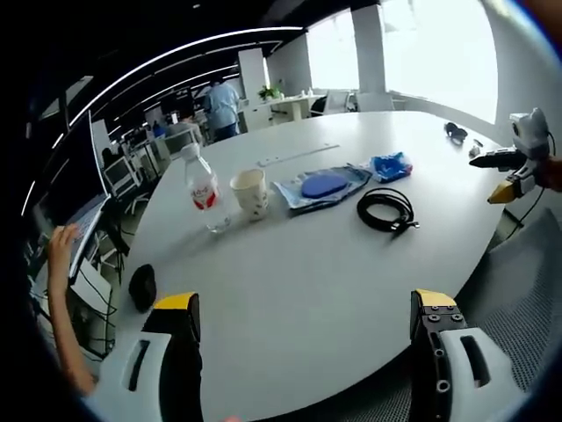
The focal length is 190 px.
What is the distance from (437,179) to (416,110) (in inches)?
88.21

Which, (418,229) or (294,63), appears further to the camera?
(294,63)

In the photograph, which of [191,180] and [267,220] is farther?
[267,220]

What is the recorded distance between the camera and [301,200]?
1.220ft

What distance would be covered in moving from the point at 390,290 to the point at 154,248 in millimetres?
470

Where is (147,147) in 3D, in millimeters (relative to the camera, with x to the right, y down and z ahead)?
(-2699, -1224, 2303)

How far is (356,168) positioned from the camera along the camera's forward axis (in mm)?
433

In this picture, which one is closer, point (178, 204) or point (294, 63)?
point (178, 204)

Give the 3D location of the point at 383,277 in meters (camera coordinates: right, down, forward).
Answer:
(0.118, 0.085, 0.232)

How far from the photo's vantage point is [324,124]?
0.92 meters

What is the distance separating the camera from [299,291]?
0.772 ft

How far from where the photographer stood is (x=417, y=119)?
1.06 m

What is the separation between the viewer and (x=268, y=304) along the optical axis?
225 mm

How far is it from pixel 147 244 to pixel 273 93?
364.5 cm

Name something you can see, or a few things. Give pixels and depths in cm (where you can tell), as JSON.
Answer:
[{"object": "big white oval table", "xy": [290, 281], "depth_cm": 24.9}, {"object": "paper cup", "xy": [252, 193], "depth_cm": 31.4}, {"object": "clear water bottle", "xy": [203, 189]}, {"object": "coiled black cable", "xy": [386, 210]}, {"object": "small blue packet", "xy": [387, 166], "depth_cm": 44.7}, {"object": "black mouse", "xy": [141, 287]}]

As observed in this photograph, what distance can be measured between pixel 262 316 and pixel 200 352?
0.10 m

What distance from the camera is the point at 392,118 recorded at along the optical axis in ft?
3.36

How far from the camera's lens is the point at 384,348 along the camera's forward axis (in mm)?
157
